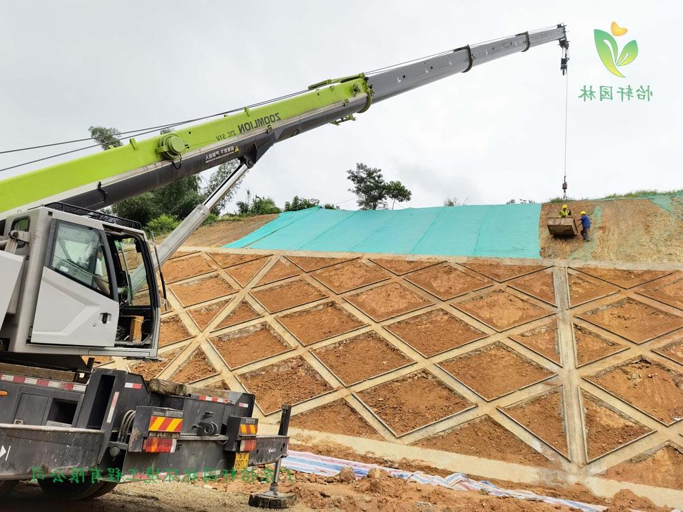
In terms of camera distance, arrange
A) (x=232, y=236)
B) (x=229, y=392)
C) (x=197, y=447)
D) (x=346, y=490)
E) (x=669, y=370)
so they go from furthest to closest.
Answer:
(x=232, y=236) → (x=669, y=370) → (x=346, y=490) → (x=229, y=392) → (x=197, y=447)

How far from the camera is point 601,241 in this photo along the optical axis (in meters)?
19.9

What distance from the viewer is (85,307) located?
16.8 feet

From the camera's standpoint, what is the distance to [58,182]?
633cm

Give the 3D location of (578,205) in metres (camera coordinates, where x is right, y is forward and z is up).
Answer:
(11.50, 23.84, 2.43)

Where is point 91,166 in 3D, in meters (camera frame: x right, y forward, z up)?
(-3.46, 6.81, 1.24)

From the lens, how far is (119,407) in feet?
15.1

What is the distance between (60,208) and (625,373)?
45.4ft

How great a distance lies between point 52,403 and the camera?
4.63m

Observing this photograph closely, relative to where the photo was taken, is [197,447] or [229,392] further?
[229,392]

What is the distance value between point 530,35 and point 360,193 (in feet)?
76.2

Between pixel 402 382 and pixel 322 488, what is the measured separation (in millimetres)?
6174

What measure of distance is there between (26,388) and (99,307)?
3.40ft

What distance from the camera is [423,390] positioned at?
538 inches

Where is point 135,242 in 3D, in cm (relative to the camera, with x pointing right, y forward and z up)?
(-259, 617, 17)

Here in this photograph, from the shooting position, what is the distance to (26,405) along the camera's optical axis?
4.47 metres

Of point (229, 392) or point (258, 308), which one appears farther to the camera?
point (258, 308)

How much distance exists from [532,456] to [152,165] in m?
10.3

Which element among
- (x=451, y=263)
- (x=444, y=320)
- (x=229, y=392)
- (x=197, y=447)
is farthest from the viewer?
(x=451, y=263)

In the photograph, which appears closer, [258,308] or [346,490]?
[346,490]

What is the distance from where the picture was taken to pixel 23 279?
15.5ft

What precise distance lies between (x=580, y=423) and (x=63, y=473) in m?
11.6

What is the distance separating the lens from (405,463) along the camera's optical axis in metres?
11.4
